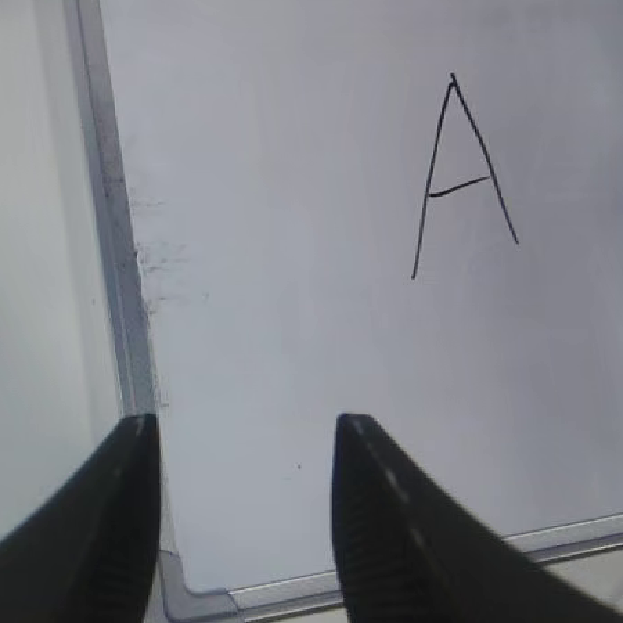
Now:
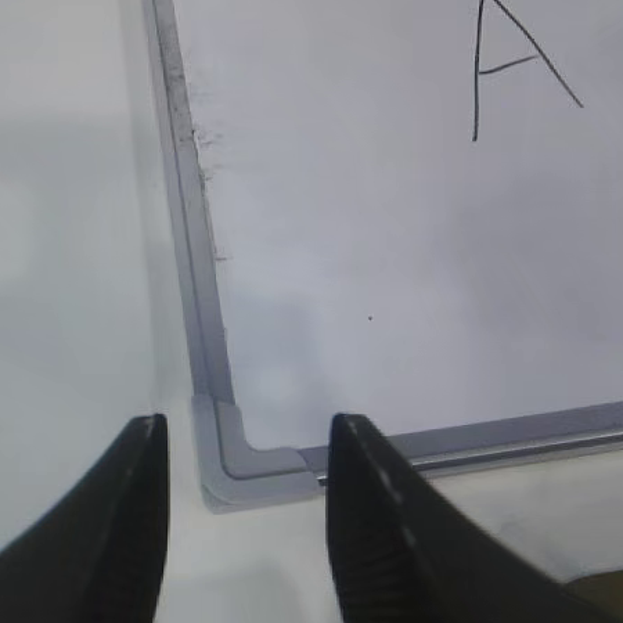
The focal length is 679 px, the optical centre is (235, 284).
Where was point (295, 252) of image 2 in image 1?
[236, 400]
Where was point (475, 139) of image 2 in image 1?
[414, 276]
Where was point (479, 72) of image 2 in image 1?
[429, 194]
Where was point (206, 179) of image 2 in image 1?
[150, 313]
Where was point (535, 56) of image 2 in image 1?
[486, 177]
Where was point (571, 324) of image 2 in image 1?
[464, 475]
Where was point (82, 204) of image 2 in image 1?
[19, 330]
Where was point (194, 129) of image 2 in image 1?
[137, 250]
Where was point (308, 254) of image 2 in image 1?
[247, 401]
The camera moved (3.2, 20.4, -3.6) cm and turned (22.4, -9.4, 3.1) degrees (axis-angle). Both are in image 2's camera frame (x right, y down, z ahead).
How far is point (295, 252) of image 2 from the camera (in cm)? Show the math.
Same point in image 1: (236, 400)
Lens distortion: small
With the camera's turn undone = (236, 400) rotated by (-22.4, 9.4, -3.1) degrees = (375, 711)
Parallax in y = 711 - 252 = 459 px
Pixels from centre = 711 - 284 = 427 px
Depth = (focal length * move down - pixels from centre * move ahead) / parallax = (679 * 20.4 - 427 * (-3.6)) / 459 = (13851.6 - (-1537.2)) / 459 = 15388.8 / 459 = 33.5 cm
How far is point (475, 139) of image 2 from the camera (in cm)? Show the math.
Same point in image 1: (414, 276)
Lens distortion: small
With the camera's turn undone = (414, 276) rotated by (-22.4, 9.4, -3.1) degrees = (567, 549)
Parallax in y = 549 - 139 = 410 px
Pixels from centre = 549 - 284 = 265 px
Depth = (focal length * move down - pixels from centre * move ahead) / parallax = (679 * 20.4 - 265 * (-3.6)) / 410 = (13851.6 - (-954)) / 410 = 14805.6 / 410 = 36.1 cm
